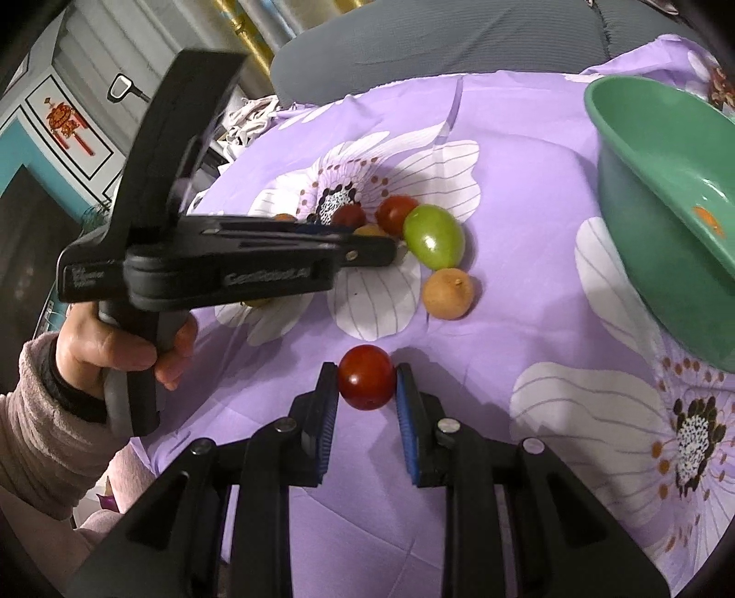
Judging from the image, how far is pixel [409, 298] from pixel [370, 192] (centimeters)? Straight line: 10.2cm.
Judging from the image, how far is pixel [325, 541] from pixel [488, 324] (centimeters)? Straight line: 12.3cm.
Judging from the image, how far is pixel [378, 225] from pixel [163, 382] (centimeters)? Straight line: 16.3cm.
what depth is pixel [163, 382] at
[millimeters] Pixel [163, 382] sits about 118mm away.
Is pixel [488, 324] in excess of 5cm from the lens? Yes
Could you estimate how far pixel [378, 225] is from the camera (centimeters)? Roughly 18.2cm.
